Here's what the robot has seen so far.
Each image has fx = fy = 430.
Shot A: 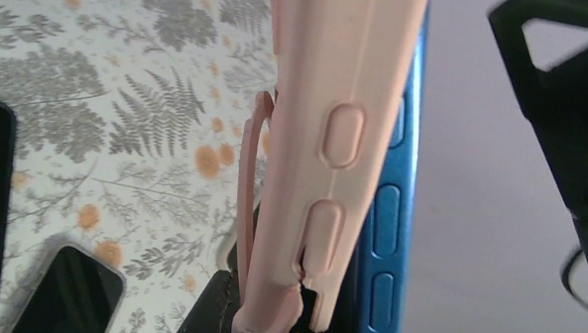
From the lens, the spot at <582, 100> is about 203 mm away.
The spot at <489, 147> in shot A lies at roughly 712 mm from the camera.
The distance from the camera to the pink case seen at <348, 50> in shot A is 42 mm.
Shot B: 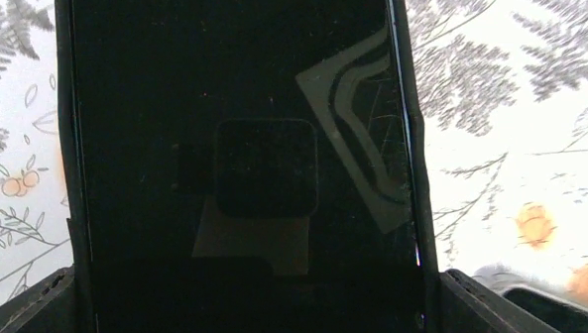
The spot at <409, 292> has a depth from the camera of 95 mm.
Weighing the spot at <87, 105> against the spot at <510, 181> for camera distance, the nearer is the spot at <87, 105>.
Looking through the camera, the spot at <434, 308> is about 96 mm away.
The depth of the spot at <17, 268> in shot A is 304 mm.
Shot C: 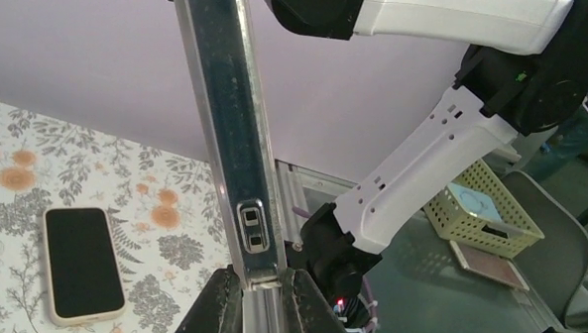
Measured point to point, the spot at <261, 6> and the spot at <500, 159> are 725 mm apart.
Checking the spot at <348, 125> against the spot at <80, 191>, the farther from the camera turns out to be the spot at <348, 125>.
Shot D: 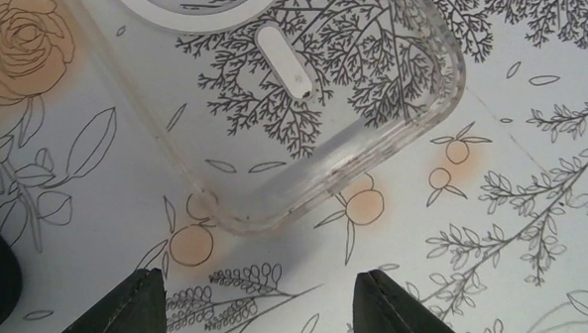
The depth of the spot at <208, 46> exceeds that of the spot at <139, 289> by 30 mm.
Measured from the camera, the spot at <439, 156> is 122 mm away.
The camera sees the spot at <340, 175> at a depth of 118 mm.
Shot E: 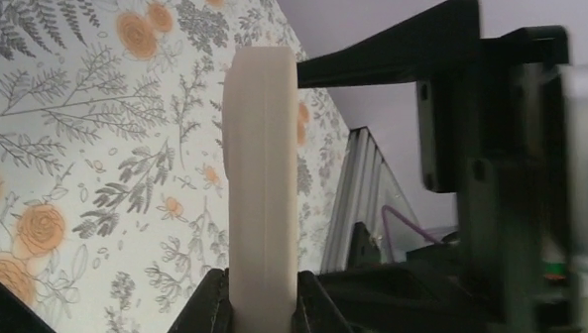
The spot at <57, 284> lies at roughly 231 mm from the camera.
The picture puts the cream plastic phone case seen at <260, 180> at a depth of 74 mm.
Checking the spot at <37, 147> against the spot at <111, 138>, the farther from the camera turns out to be the spot at <111, 138>.
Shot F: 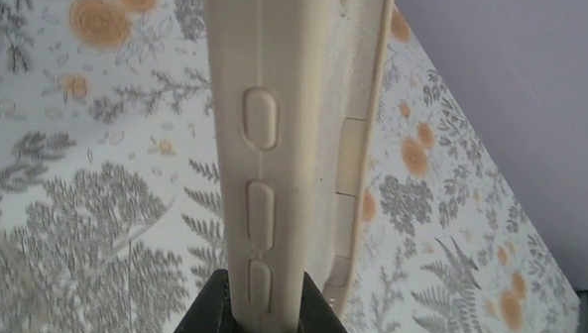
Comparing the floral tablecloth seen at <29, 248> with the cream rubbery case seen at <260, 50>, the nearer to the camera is the cream rubbery case.
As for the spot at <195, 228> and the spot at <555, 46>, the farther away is the spot at <555, 46>.
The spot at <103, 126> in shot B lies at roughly 89 mm from the camera.
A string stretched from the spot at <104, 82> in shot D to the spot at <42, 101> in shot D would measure 16 mm.
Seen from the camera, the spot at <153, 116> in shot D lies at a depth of 107 mm.
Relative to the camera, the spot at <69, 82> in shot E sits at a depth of 266 mm.
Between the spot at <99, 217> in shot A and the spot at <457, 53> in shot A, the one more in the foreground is the spot at <99, 217> in shot A.
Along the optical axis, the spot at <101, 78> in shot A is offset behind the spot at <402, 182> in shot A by 336 mm.
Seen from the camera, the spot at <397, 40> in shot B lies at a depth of 94 mm.
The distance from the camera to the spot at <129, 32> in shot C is 629 mm.
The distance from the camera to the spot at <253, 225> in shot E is 74 mm.
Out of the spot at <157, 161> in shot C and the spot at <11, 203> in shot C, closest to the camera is the spot at <11, 203> in shot C.
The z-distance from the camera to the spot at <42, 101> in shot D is 102 mm.
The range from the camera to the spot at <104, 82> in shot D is 104 mm.
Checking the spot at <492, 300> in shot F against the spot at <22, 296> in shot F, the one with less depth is the spot at <22, 296> in shot F.
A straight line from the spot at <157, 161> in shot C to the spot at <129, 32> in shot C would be 205 mm long.
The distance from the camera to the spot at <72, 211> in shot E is 248 mm.
